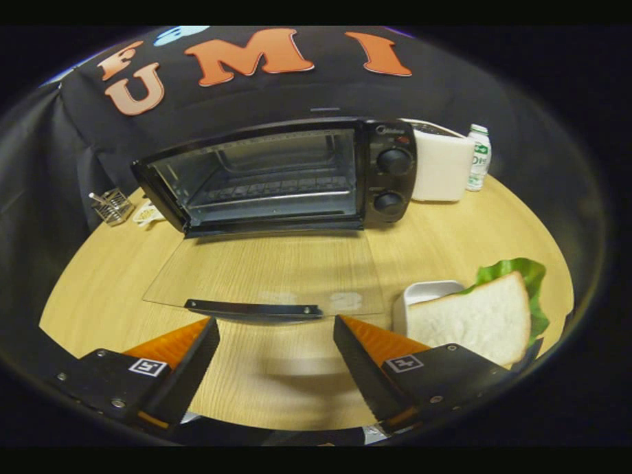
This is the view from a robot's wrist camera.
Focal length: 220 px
depth reading for the round wooden table @ (269, 387)	0.185 metres.
camera depth of the white box @ (442, 167)	0.309 metres.
lens-to-point at (227, 289) distance	0.282 metres.
distance from camera to the point at (153, 353)	0.075 metres.
the small white dish @ (423, 295) distance to camera	0.235 metres.
